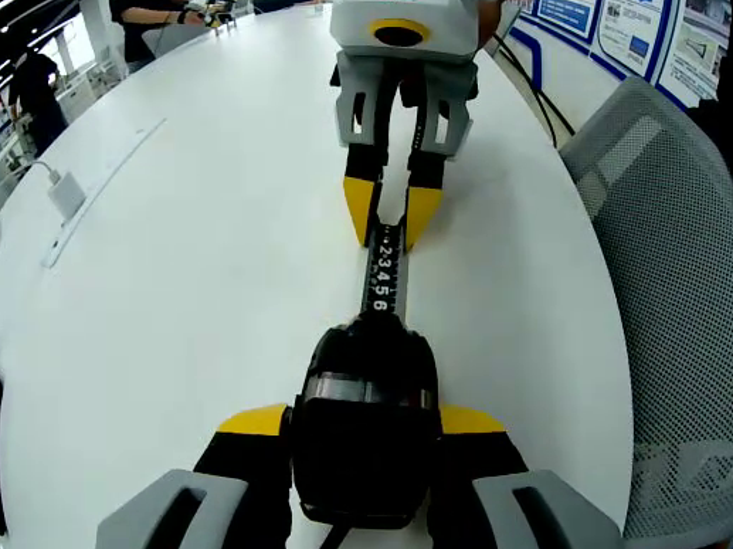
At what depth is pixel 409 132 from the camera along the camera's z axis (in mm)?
302

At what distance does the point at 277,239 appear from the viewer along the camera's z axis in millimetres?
221

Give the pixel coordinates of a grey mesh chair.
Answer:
(676,281)

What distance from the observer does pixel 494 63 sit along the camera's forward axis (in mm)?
488

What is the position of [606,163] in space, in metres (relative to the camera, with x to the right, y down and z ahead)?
(0.272, -0.125, 0.243)

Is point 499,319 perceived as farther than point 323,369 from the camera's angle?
Yes

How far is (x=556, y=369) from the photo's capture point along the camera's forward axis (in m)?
0.166

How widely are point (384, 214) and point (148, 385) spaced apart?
0.721ft

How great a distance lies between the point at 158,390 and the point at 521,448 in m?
0.234

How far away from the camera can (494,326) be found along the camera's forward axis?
184mm

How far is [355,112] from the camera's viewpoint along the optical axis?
173 millimetres

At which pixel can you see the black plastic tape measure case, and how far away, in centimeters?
(366,414), 7.4 centimeters

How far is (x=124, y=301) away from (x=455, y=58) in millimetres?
296

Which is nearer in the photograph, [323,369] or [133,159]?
[323,369]

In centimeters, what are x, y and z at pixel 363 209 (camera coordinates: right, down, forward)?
(-0.2, -4.3, 19.6)

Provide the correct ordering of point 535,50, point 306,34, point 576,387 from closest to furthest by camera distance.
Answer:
point 576,387, point 306,34, point 535,50

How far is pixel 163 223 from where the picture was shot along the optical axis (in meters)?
0.234

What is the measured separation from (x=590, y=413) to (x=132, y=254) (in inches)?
15.46

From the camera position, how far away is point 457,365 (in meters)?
0.171
